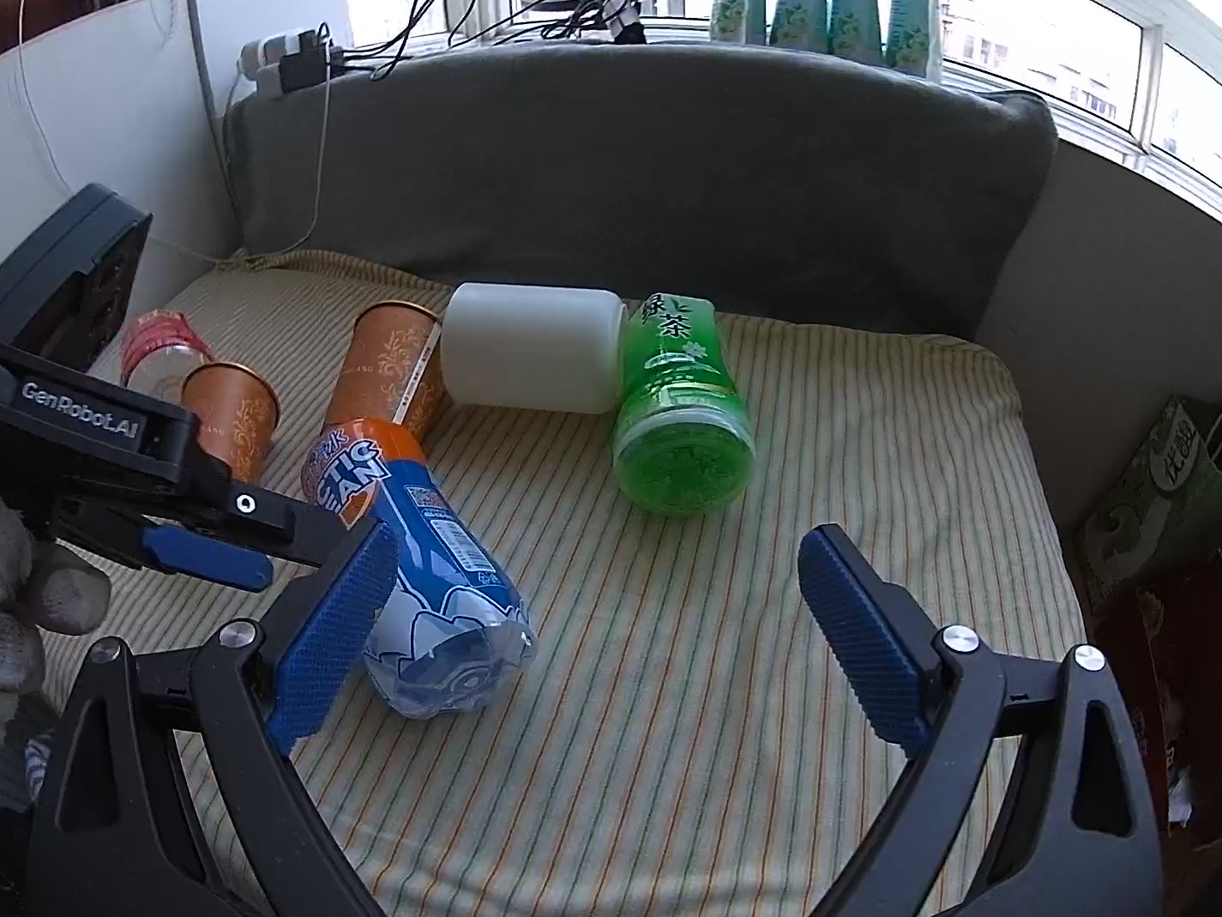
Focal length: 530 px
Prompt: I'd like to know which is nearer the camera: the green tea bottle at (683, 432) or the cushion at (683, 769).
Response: the cushion

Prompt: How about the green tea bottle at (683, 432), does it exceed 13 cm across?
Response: no

